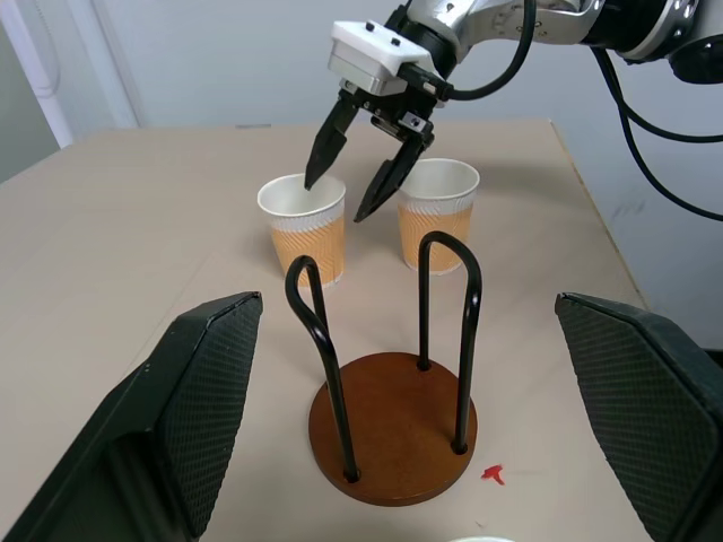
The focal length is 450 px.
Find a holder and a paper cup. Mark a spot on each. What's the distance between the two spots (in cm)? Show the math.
Holder: at (410, 417), depth: about 27.3 cm
Paper cup: at (305, 217), depth: about 33.8 cm
Gap in the image plane: about 15.0 cm
Depth gap = 33.8 - 27.3 = 6.5 cm
Total distance = sqrt(gap in the image plane^2 + depth gap^2) = sqrt(15.0^2 + 6.5^2) = 16.3 cm
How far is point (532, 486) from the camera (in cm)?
24.4
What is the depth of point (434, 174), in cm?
38.9
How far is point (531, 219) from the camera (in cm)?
45.0
